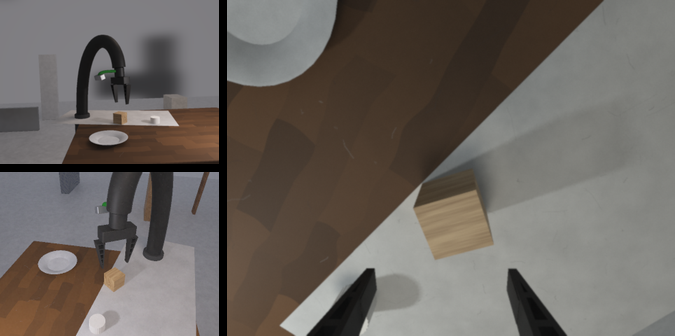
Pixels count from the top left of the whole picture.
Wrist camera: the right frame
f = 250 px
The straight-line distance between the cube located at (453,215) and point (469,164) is 6 cm.
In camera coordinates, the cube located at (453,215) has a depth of 20 cm.
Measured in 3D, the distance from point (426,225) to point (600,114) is 18 cm.
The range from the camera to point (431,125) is 23 cm.
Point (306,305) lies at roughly 30 cm from the camera.
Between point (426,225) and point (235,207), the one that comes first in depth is point (426,225).
